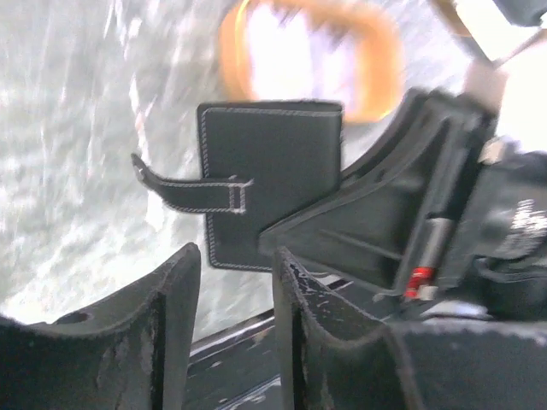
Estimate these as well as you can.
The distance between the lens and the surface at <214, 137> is 0.19 meters.
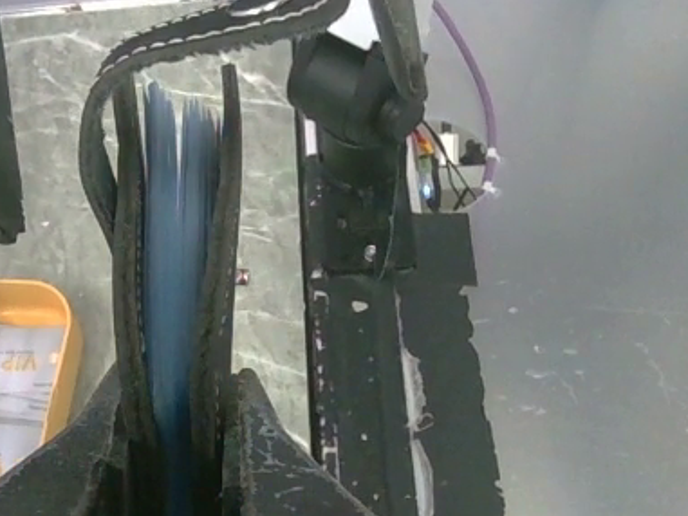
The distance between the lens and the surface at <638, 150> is 0.67 meters.
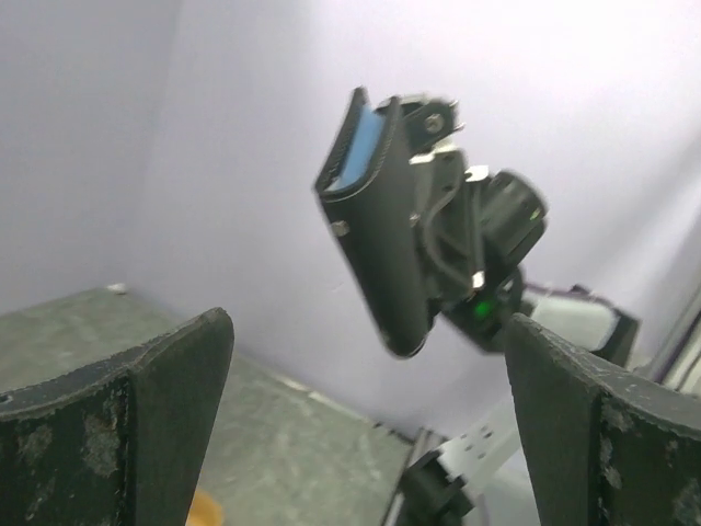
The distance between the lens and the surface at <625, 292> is 0.77 meters.
